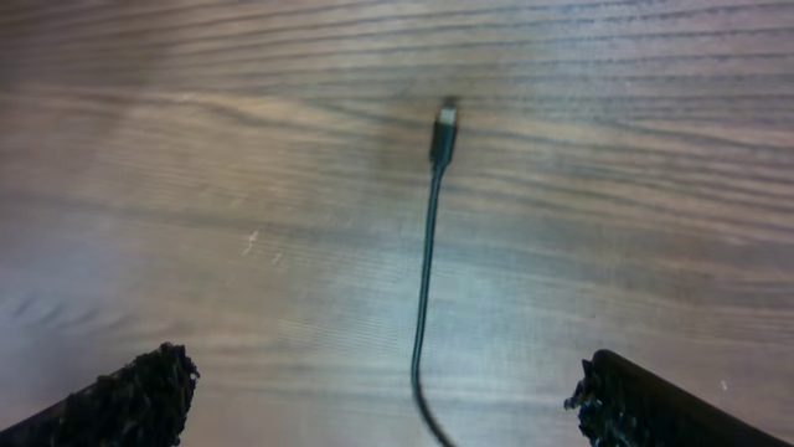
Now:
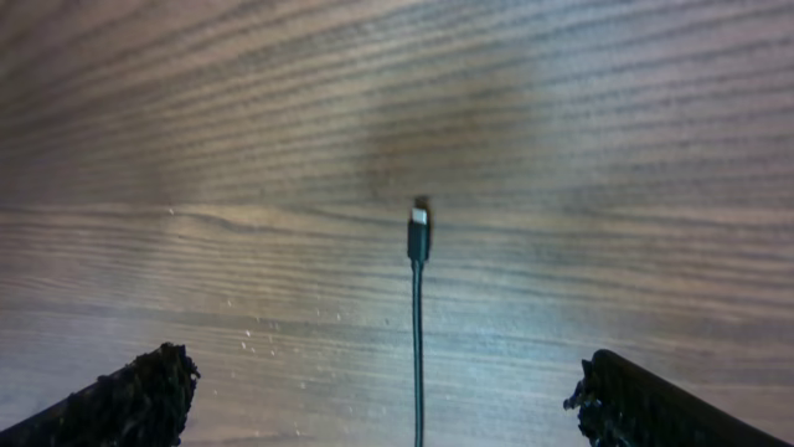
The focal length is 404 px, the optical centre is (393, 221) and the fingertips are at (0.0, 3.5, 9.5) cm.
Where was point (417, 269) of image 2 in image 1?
[437, 174]
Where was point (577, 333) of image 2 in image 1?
[587, 250]
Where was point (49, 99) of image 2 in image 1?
out of view
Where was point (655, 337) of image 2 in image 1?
[661, 257]
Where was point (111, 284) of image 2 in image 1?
[108, 178]
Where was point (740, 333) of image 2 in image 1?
[741, 257]
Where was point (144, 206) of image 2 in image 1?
[152, 92]
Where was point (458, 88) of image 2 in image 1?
out of view
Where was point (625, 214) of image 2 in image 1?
[652, 128]
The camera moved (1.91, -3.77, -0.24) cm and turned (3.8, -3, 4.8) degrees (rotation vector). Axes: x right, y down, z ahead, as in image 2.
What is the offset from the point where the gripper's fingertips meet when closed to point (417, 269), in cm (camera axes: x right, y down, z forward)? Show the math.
In image 1: (437, 174)
Lens distortion: small
Without the rotation = (437, 174) rotated by (-3.8, 3, -4.8) degrees = (455, 196)
Shift in y = 196 - 269 = -73 px
Pixels from centre = 196 - 221 = -25 px
Depth = (focal length * move down - pixels from centre * move ahead) / shift = (404 * (-3.77) - (-25) * (-0.24)) / (-73) = (-1523.08 - 6) / (-73) = -1529.08 / (-73) = 20.9 cm
Right of the camera = (x - centre x) * depth / focal length = (417 - 393) * 20.9 / 404 = 1.2 cm
Down from the camera = (y - centre y) * depth / focal length = (269 - 221) * 20.9 / 404 = 2.5 cm
Offset = (right, down, depth) - fingertips = (1.2, 2.5, 20.9) - (0.0, 3.5, 9.5) = (1.2, -1.0, 11.4) cm
Between the fingers? no
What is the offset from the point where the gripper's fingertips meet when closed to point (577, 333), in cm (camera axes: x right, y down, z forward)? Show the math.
In image 1: (587, 250)
Lens distortion: small
Without the rotation = (587, 250) rotated by (-3.8, 3, -4.8) degrees = (618, 260)
Shift in y = 260 - 333 = -73 px
Pixels from centre = 260 - 221 = 39 px
Depth = (focal length * move down - pixels from centre * move ahead) / shift = (404 * (-3.77) - 39 * (-0.24)) / (-73) = (-1523.08 - (-9.36)) / (-73) = -1513.72 / (-73) = 20.7 cm
Right of the camera = (x - centre x) * depth / focal length = (577 - 393) * 20.7 / 404 = 9.4 cm
Down from the camera = (y - centre y) * depth / focal length = (333 - 221) * 20.7 / 404 = 5.7 cm
Offset = (right, down, depth) - fingertips = (9.4, 5.7, 20.7) - (0.0, 3.5, 9.5) = (9.4, 2.2, 11.2) cm
Between the fingers? no
